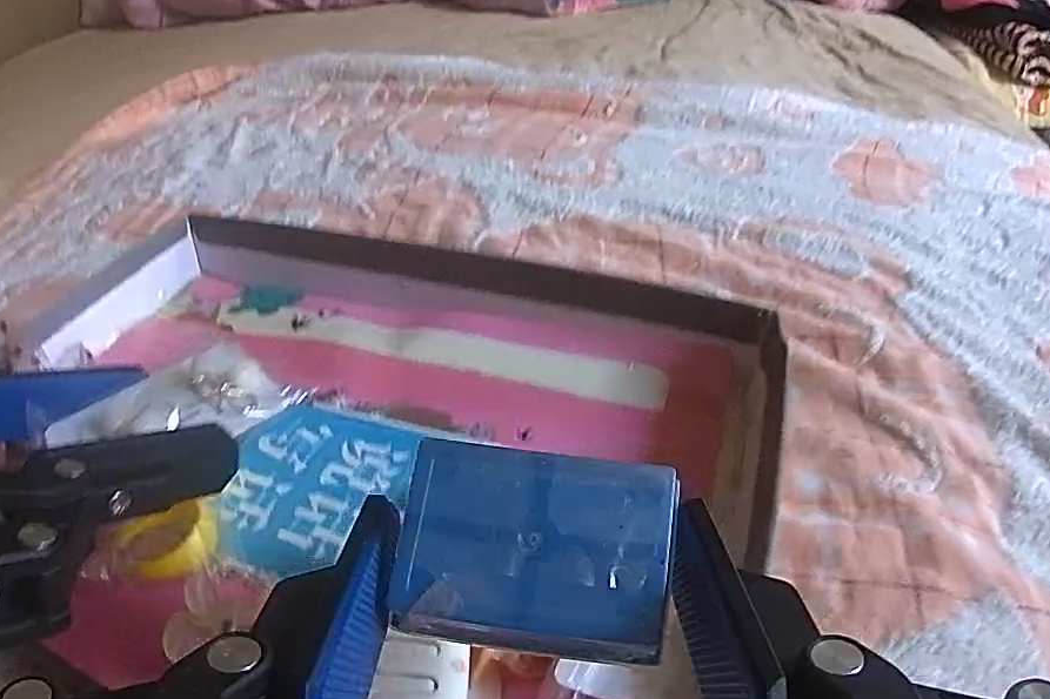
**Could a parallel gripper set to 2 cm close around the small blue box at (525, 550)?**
No.

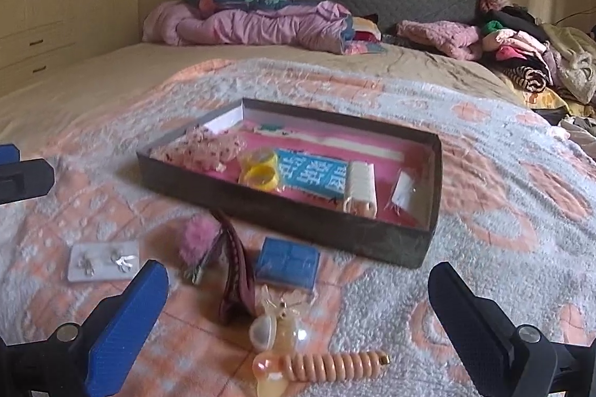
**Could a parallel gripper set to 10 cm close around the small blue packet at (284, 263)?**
Yes.

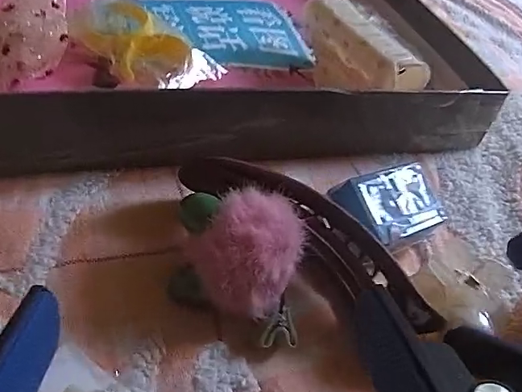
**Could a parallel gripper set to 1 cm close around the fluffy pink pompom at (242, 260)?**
No.

